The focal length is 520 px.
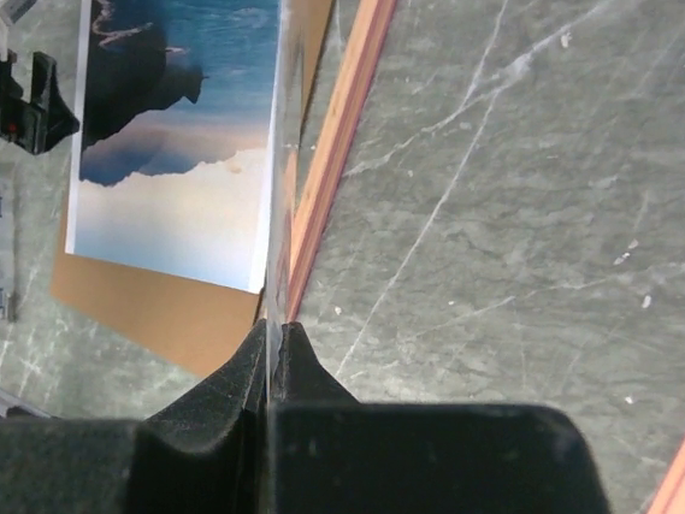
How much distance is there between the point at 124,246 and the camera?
56.9cm

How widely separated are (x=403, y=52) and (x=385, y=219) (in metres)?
0.135

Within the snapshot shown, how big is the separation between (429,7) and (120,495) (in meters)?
0.451

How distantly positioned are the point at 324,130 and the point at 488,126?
134mm

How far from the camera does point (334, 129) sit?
447 mm

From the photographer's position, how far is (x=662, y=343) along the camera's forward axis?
0.359m

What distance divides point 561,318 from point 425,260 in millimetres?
107

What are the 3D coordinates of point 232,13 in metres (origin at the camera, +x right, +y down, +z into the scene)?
(-0.105, -0.233, 0.494)

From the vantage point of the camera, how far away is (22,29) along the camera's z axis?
0.644m

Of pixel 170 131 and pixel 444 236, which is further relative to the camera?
pixel 170 131

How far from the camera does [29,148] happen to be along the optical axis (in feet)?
1.663

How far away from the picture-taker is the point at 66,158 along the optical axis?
2.001 feet

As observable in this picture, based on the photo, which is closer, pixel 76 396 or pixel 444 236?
pixel 444 236

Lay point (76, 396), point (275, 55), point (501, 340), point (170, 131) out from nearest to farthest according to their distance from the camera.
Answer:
point (501, 340) → point (275, 55) → point (170, 131) → point (76, 396)

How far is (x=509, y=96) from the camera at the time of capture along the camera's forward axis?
39.6 cm

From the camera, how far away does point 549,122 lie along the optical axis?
0.385 metres

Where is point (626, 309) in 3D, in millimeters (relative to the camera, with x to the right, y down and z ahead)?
(191, 36, 367)
